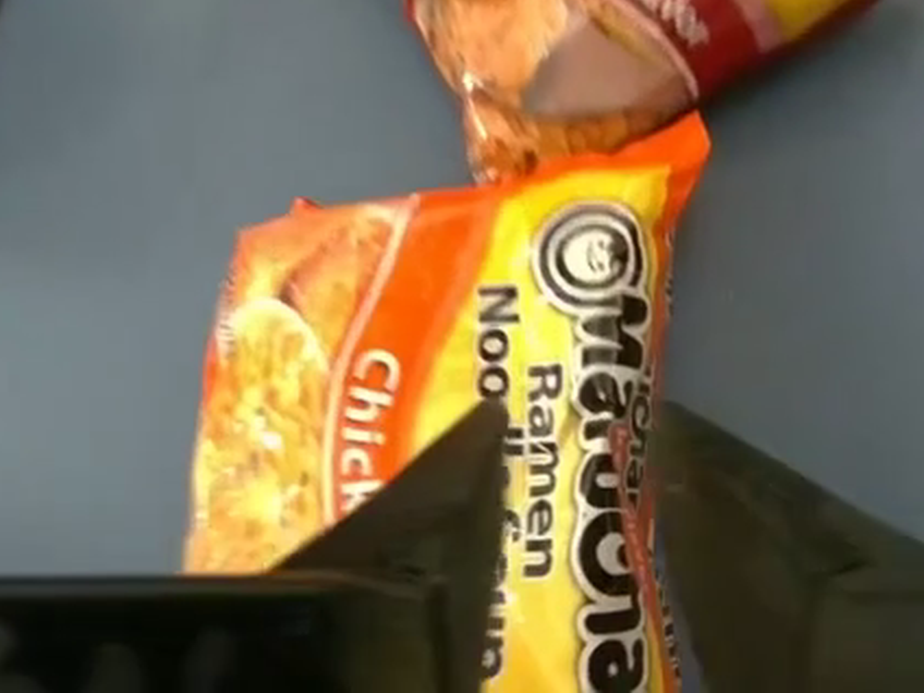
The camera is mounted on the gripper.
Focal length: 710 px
Input: Q: lateral offset of the orange packet at (426, 371) from the end effector's fingertips.
Output: Left by 0.027 m
Input: How far does the arm still need to advance before the fingertips are even with the orange packet at (426, 371)?
Output: ~0.024 m
